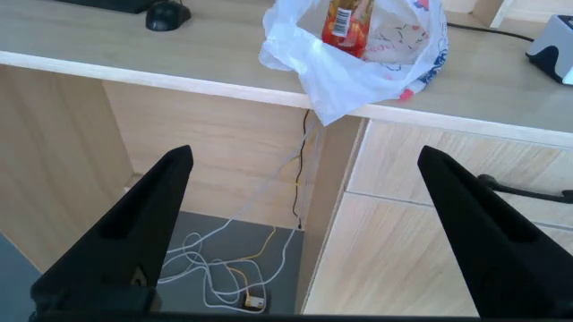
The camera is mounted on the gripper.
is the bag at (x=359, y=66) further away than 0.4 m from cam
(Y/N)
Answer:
N
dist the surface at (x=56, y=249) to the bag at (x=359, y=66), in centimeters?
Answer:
100.2 cm
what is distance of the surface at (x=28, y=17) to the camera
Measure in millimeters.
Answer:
456 mm
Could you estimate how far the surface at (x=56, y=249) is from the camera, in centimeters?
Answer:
86.2 cm
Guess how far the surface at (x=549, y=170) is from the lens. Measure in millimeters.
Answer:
356 mm
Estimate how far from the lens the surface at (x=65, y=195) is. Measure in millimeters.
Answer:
853 mm
